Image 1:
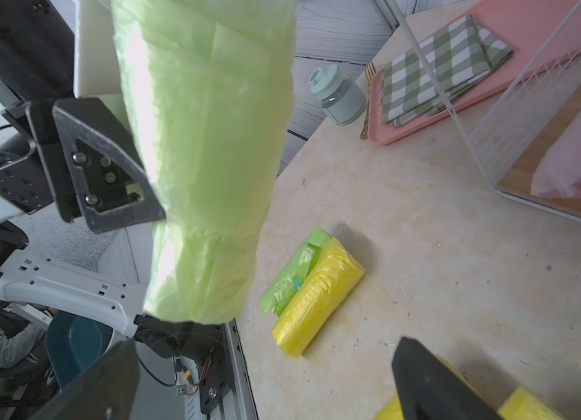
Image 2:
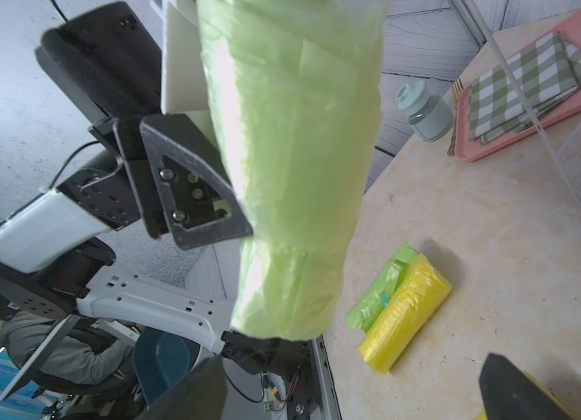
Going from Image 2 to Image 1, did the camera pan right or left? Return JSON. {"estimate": "right"}
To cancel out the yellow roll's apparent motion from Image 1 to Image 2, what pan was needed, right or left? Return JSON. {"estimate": "right"}
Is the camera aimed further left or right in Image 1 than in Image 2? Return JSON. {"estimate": "right"}
